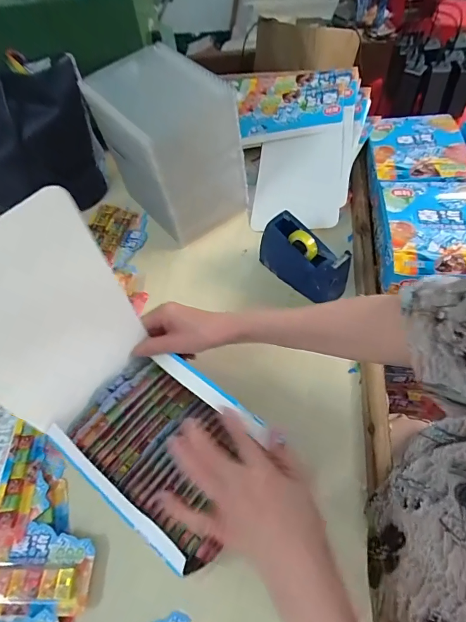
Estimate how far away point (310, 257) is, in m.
0.54
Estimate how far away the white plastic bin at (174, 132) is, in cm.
62.1
